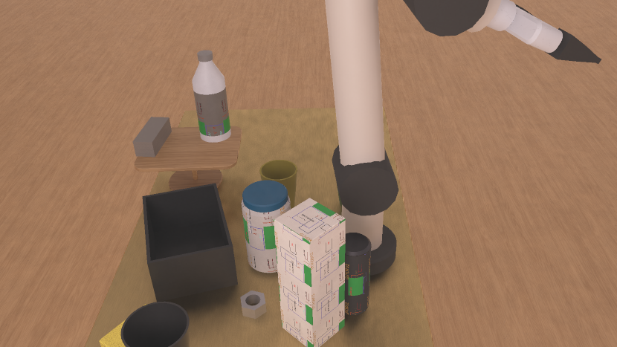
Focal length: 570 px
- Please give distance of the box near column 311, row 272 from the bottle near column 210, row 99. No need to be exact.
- about 516 mm
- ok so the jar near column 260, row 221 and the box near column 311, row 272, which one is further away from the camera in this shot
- the jar
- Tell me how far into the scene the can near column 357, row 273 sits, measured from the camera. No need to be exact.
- about 854 mm
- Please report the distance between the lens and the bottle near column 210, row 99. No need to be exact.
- about 1146 mm
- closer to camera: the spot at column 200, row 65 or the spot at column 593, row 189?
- the spot at column 200, row 65
